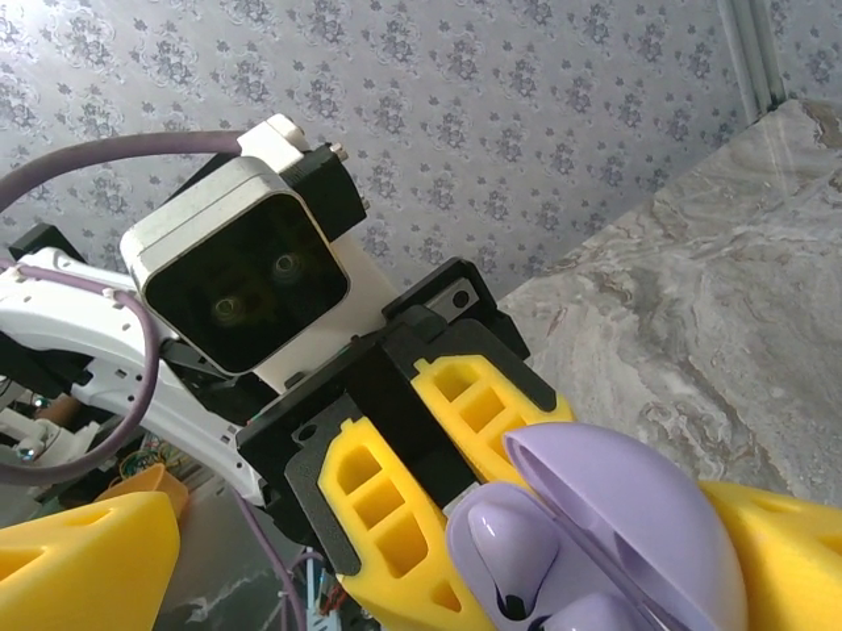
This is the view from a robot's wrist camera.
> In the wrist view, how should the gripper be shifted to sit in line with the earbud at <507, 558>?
1.3 centimetres right, 0.2 centimetres down
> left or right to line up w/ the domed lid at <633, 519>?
right
